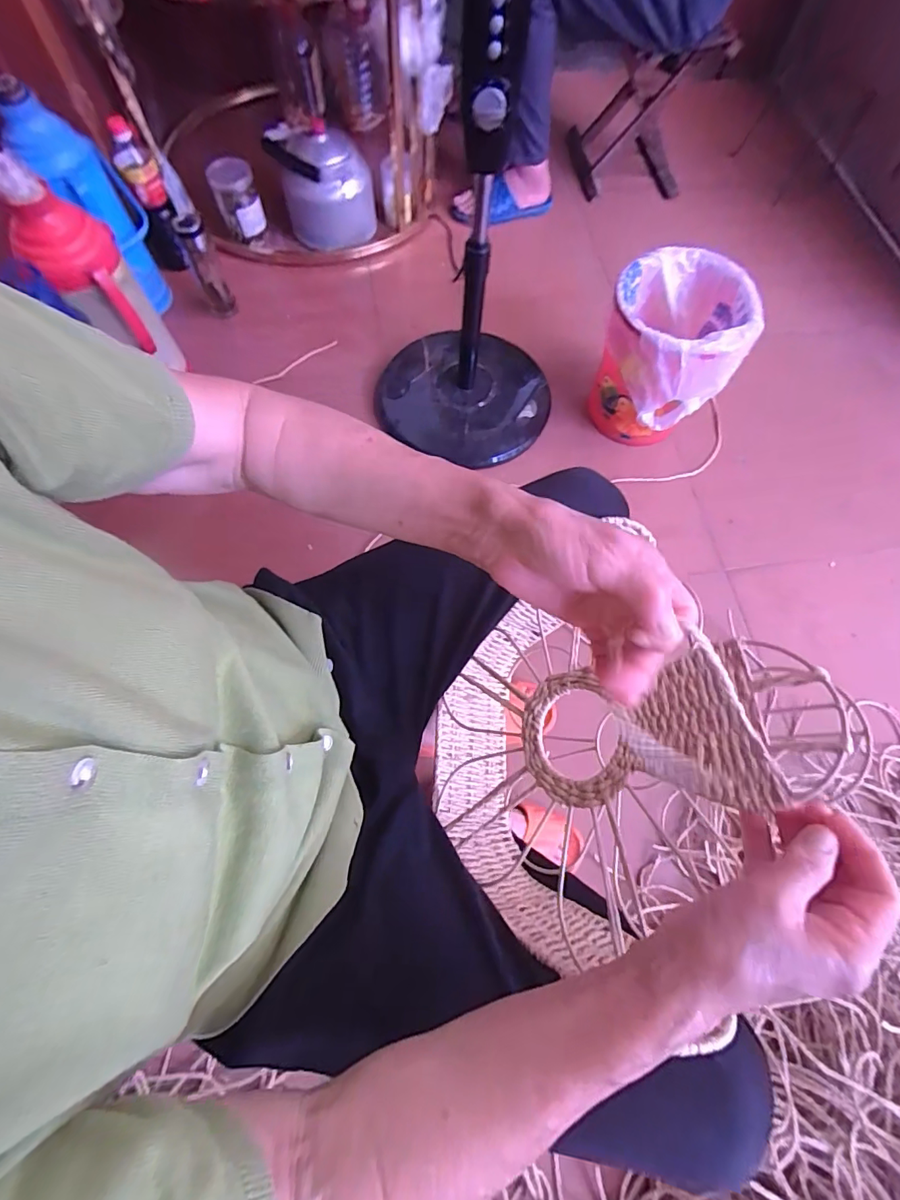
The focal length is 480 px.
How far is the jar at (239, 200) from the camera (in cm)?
112.5
